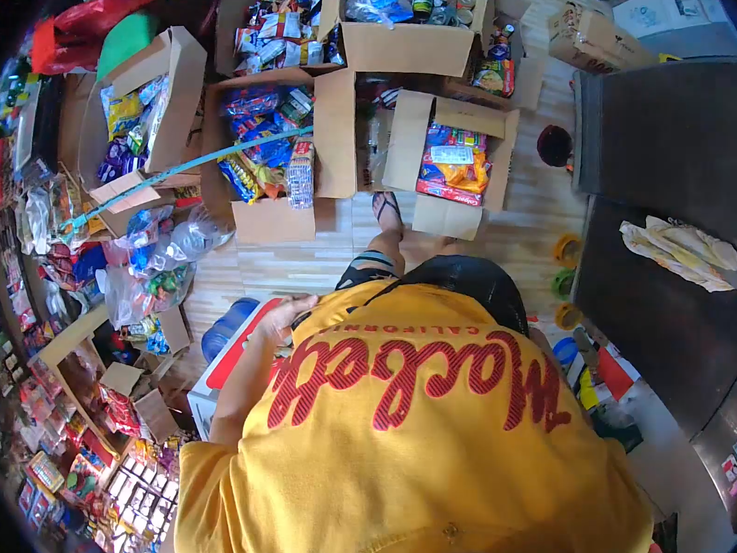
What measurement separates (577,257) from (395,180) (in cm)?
99.2

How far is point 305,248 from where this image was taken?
4.256 feet

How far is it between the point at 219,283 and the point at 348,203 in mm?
786

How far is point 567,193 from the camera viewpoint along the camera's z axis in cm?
101.0

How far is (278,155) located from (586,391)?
1.821 metres

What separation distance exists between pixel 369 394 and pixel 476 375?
0.076m

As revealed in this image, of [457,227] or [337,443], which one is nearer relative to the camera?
[337,443]

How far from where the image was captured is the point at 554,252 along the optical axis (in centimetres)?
115.1

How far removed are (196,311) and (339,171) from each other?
1.269 m

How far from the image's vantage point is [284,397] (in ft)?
0.599

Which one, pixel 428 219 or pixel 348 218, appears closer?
pixel 428 219

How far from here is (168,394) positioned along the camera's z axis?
1.678 meters

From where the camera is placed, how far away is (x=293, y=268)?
1339 millimetres

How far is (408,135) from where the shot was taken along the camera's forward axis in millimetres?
831

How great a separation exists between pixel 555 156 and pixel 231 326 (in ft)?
5.560

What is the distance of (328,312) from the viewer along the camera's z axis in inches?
17.95

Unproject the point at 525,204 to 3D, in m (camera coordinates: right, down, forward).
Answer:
(0.685, -0.320, 1.090)

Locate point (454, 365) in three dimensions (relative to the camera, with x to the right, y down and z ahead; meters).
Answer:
(0.061, 0.064, 0.192)

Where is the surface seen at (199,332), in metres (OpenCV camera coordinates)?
(-1.070, 0.346, 1.543)

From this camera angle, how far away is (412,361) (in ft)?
0.634
